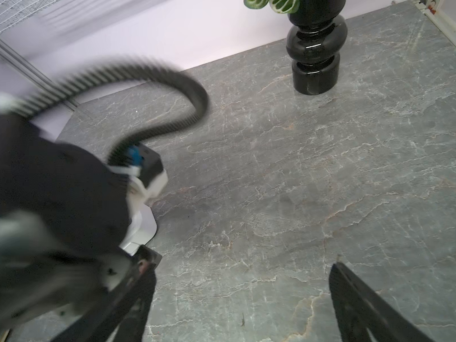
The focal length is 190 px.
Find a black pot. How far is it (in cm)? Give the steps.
Position in the image: (317, 34)
Endpoints: (286, 47), (341, 47)
Span in the image = 341 - 286 = 55 px
Physical span ≈ 9.2 cm
Depth = focal length × physical span / span in the image = 190 × 9.2 / 55 = 31.8 cm
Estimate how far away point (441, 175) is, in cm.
26.6
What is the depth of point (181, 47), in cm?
57.9
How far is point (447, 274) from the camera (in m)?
0.22
